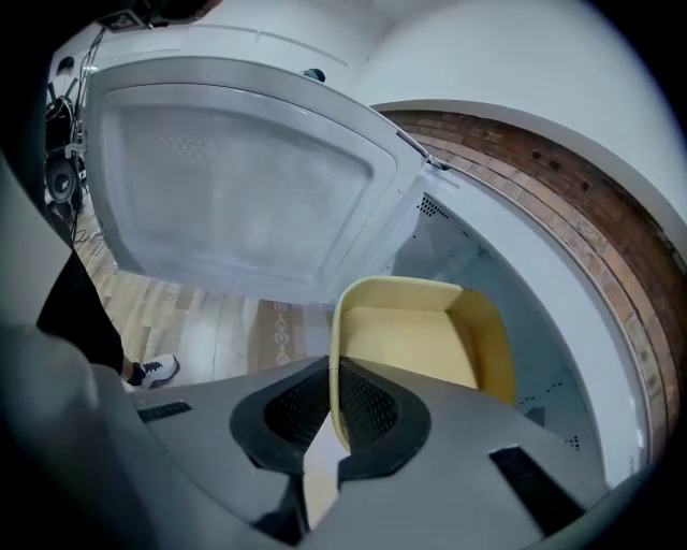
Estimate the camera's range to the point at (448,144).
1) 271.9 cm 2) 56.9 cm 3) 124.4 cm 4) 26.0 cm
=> 2) 56.9 cm
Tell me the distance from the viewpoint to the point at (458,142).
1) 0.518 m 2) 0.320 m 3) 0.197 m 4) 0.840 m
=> 1) 0.518 m
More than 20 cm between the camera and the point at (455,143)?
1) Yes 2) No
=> 1) Yes
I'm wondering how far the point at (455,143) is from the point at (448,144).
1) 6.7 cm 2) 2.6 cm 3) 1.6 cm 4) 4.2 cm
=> 4) 4.2 cm
